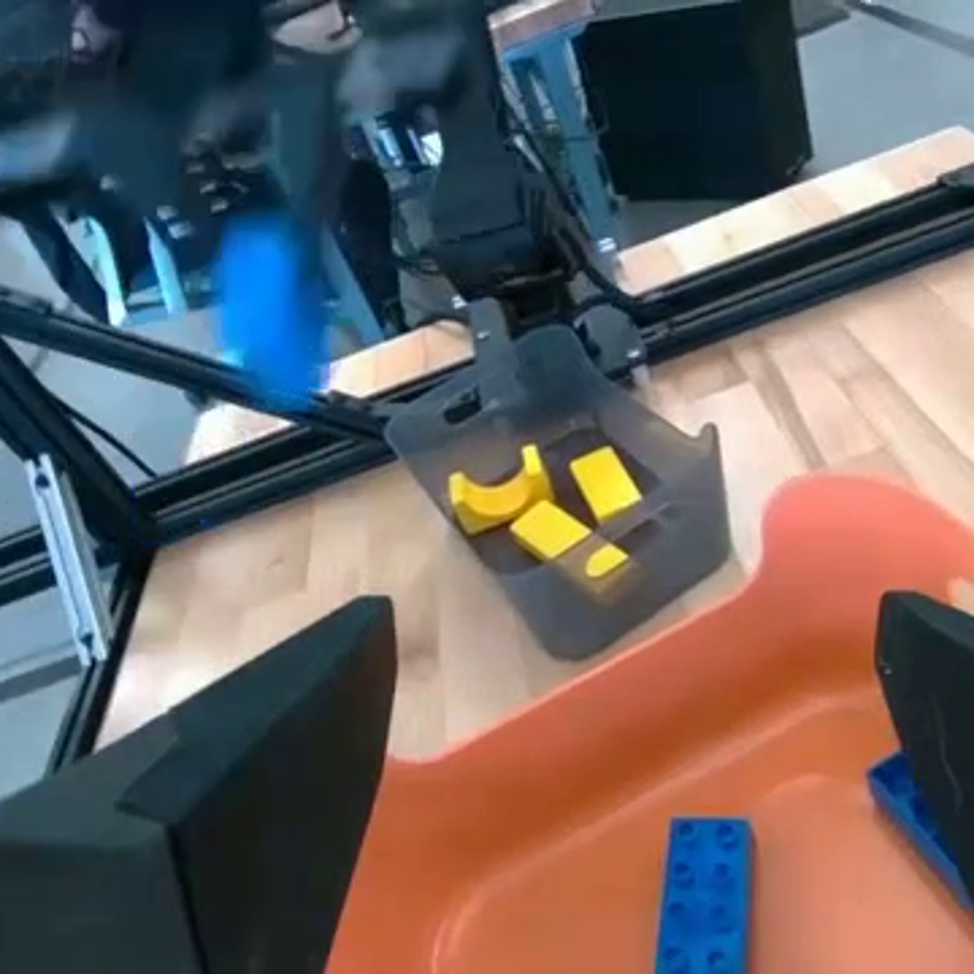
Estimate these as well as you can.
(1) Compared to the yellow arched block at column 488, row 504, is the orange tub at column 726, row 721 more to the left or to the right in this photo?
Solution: right
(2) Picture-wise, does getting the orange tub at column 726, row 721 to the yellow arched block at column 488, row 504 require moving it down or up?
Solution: up
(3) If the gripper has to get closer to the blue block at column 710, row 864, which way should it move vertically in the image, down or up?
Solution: down
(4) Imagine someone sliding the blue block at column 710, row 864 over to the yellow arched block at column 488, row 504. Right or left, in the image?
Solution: left
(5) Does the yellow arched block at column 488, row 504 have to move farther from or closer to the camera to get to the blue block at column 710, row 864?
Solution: closer
